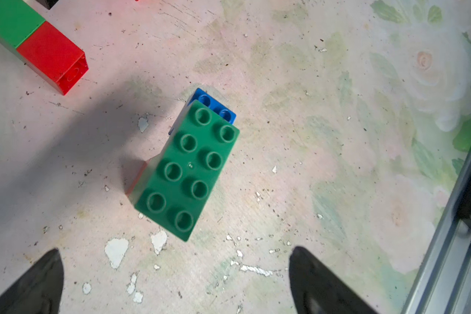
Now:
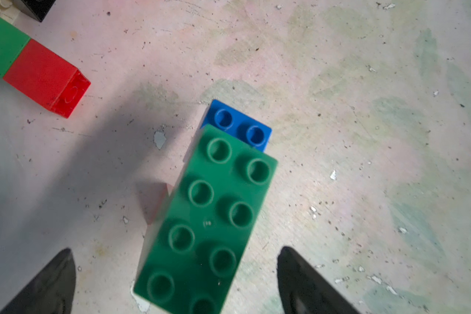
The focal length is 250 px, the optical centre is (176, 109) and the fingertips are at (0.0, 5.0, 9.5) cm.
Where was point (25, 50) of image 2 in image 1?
[40, 30]
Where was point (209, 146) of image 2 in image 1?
[196, 113]
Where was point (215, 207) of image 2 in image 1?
[196, 155]
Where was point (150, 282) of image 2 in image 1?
[150, 198]
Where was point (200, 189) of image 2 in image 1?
[188, 140]
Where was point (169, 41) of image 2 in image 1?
[158, 46]
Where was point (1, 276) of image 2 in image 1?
out of view
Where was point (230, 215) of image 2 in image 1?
[207, 160]
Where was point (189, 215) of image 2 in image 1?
[179, 158]
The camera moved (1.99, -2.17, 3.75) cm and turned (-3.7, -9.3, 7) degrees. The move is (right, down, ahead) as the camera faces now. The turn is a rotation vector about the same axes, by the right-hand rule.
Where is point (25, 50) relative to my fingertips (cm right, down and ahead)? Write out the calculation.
Match in image 1: (40, 30)
Lens distortion: small
Without the rotation = (40, 30) rotated by (3.7, 9.3, -7) degrees = (78, 32)
Shift in x = 78 - 25 = 53 px
Pixels from centre = 78 - 176 = -98 px
Depth = (focal length · move right - pixels from centre · move ahead) / shift = (250 · 1.99 - (-98) · 3.75) / 53 = (497.5 - (-367.5)) / 53 = 865 / 53 = 16.3 cm
Right of the camera ≈ -9.8 cm
Down from the camera ≈ -3.6 cm
Offset = (right, down, depth) - fingertips = (-9.8, -3.6, 16.3) - (0.0, 5.0, 9.5) = (-9.8, -8.6, 6.8) cm
Between the fingers? no
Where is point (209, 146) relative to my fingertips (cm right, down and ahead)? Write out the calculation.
Match in image 1: (196, 113)
Lens distortion: small
Without the rotation = (196, 113) rotated by (3.7, 9.3, -7) degrees = (237, 92)
Shift in y = 92 - 146 = -54 px
Pixels from centre = 92 - 109 = -17 px
Depth = (focal length · move down - pixels from centre · move ahead) / shift = (250 · (-2.17) - (-17) · 3.75) / (-54) = (-542.5 - (-63.75)) / (-54) = -478.75 / (-54) = 8.9 cm
Right of the camera = (x - centre x) · depth / focal length = (209 - 176) · 8.9 / 250 = 1.2 cm
Down from the camera = (y - centre y) · depth / focal length = (146 - 109) · 8.9 / 250 = 1.3 cm
Offset = (right, down, depth) - fingertips = (1.2, 1.3, 8.9) - (0.0, 5.0, 9.5) = (1.2, -3.7, -0.6) cm
Between the fingers? no
